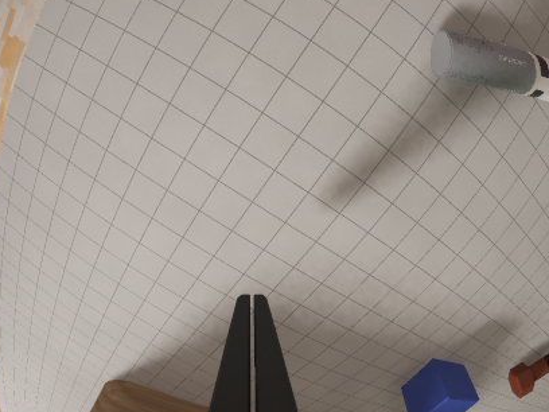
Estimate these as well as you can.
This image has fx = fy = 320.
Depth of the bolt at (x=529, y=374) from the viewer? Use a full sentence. From where the picture was taken, the bolt at (x=529, y=374) is about 0.127 metres away.
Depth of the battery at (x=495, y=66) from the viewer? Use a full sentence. From where the picture was taken, the battery at (x=495, y=66) is about 0.067 metres away.
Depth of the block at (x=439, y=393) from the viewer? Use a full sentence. From where the picture was taken, the block at (x=439, y=393) is about 0.115 metres away.
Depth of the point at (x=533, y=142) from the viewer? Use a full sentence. From where the picture was taken, the point at (x=533, y=142) is about 0.089 metres away.
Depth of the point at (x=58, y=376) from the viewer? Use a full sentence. From where the picture was taken, the point at (x=58, y=376) is about 0.158 metres away.
